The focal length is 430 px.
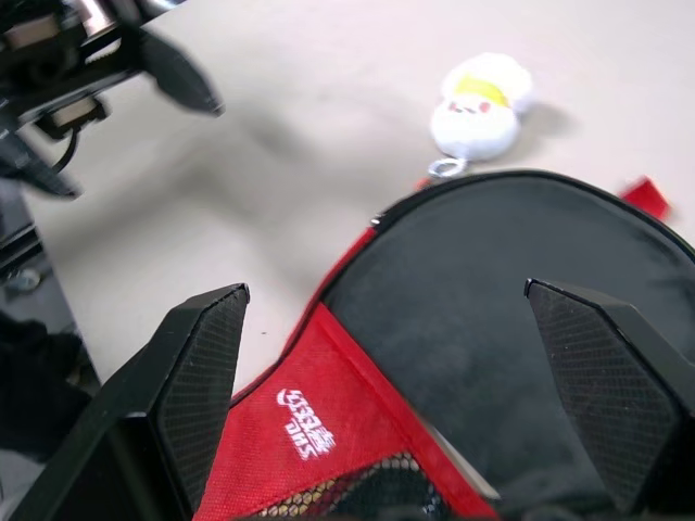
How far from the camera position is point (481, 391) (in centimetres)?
18.7

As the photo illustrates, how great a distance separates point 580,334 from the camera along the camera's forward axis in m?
0.082

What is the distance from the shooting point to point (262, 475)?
18.7 centimetres

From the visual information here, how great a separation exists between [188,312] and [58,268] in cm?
29.1

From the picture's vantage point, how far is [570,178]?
9.30 inches

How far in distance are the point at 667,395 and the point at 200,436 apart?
0.236ft

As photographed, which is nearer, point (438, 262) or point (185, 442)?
point (185, 442)

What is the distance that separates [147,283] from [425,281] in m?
0.183

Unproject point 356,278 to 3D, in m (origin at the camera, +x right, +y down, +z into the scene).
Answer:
(0.009, 0.010, 0.237)

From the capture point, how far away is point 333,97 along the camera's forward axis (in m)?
0.354

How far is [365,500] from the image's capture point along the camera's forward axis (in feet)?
0.570

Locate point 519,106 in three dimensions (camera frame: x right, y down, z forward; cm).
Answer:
(12.0, -10.4, 28.5)

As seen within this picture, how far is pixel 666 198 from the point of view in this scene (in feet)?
0.772

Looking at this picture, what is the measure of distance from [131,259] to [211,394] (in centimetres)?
25.3

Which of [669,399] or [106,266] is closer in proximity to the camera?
[669,399]

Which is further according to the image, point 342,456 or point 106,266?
point 106,266

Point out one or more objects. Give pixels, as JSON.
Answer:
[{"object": "case", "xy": [490, 314]}]

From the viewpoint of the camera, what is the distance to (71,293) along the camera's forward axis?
0.963 feet
